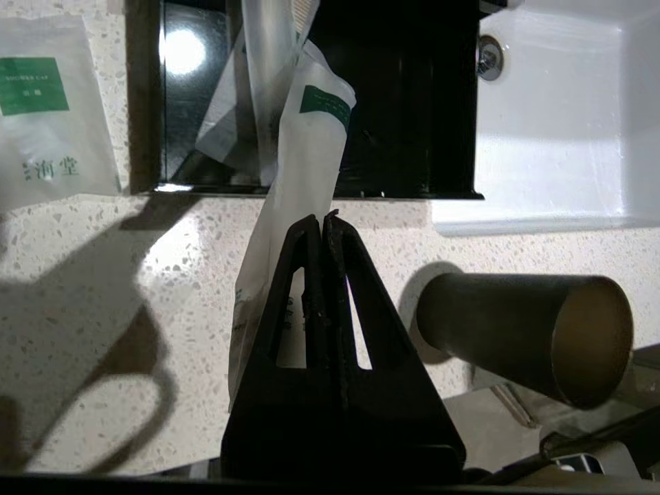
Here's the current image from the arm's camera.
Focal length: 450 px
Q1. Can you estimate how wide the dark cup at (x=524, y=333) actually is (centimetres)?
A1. Roughly 7.0 cm

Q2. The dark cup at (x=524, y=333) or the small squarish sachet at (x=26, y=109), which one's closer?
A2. The small squarish sachet

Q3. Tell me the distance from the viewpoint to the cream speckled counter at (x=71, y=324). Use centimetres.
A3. Roughly 24.1 cm

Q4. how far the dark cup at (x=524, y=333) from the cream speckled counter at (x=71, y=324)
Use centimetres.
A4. Roughly 25.4 cm

